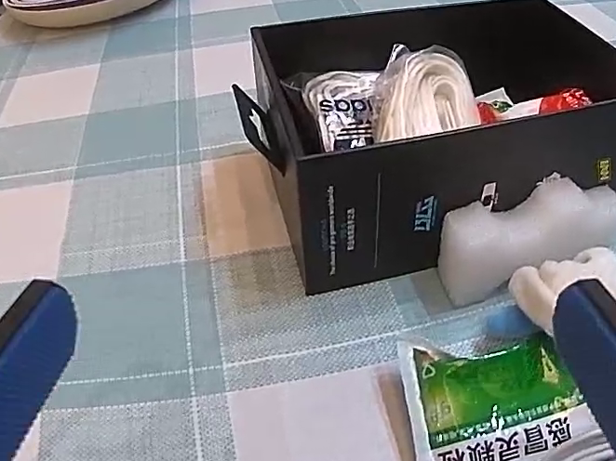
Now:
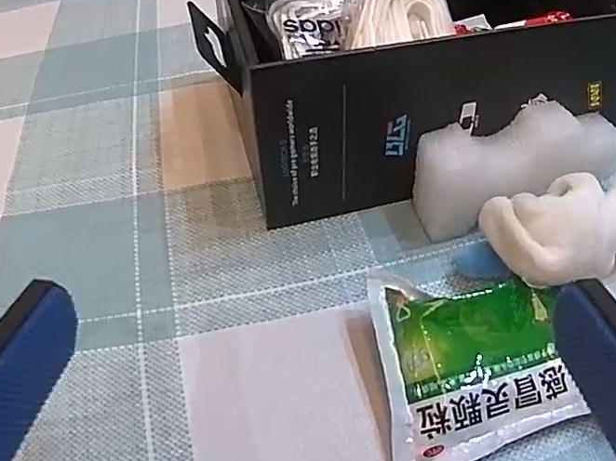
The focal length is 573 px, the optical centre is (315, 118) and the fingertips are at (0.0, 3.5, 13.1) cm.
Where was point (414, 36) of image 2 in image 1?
[441, 119]
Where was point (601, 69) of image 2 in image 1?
[610, 147]
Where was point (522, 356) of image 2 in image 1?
[532, 408]
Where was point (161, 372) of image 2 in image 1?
[212, 423]
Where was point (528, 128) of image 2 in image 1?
[542, 204]
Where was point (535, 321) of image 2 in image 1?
[545, 379]
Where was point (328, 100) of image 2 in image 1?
[365, 185]
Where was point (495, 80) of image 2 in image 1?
[513, 160]
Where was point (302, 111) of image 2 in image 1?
[341, 194]
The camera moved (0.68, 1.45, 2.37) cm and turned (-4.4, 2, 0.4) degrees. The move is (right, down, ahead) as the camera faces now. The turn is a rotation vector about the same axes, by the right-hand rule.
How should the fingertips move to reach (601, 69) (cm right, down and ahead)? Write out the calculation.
Match in image 1: (610, 147)
Lens distortion: too large to triangulate
Depth by eye ≈ 22.0 cm
Right of the camera ≈ 12.1 cm
Down from the camera ≈ -2.1 cm
Offset = (right, down, depth) − fingertips = (12.1, -2.1, 22.0) − (0.0, 3.5, 13.1) = (12.1, -5.6, 8.9) cm
Between the fingers? no
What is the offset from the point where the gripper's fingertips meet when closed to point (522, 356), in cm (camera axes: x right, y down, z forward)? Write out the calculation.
Match in image 1: (532, 408)
Lens distortion: too large to triangulate
Depth by eye ≈ 16.1 cm
Right of the camera ≈ 6.5 cm
Down from the camera ≈ 7.5 cm
Offset = (right, down, depth) − fingertips = (6.5, 7.5, 16.1) − (0.0, 3.5, 13.1) = (6.5, 4.0, 3.0) cm
Between the fingers? no
